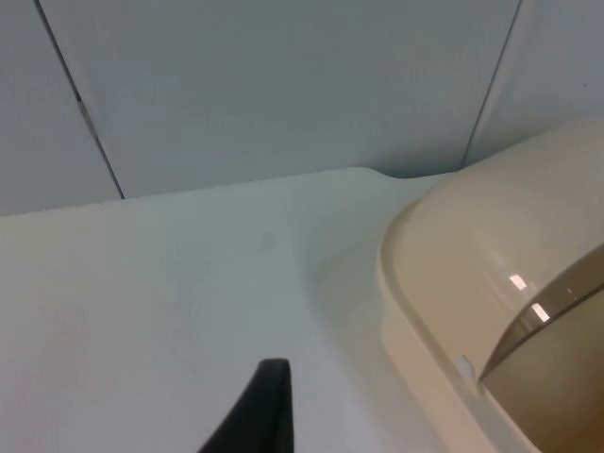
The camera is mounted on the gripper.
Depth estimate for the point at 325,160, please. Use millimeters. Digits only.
656
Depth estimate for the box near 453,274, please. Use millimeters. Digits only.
376
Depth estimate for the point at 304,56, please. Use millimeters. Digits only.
523
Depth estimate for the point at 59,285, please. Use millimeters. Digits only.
583
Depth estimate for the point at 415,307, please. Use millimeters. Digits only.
418
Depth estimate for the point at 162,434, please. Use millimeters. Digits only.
499
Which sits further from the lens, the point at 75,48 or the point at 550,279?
point at 75,48
